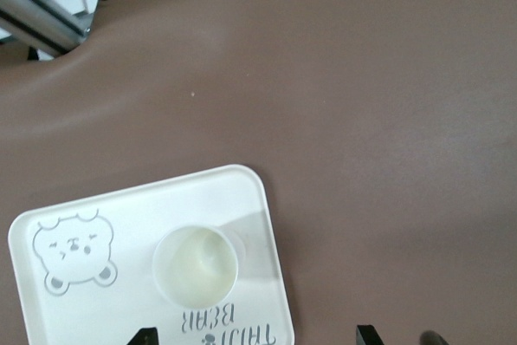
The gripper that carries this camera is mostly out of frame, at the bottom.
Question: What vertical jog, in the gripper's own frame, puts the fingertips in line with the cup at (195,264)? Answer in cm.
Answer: 2.6 cm down.

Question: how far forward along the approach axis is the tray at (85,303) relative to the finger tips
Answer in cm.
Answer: Approx. 22.0 cm.

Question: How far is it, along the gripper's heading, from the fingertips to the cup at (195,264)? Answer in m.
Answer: Approx. 0.207 m.

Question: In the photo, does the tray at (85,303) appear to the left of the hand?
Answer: Yes.

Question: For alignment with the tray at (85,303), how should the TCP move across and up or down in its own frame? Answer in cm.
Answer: 21.4 cm left, 7.7 cm down.

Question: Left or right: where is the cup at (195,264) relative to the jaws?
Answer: Left.

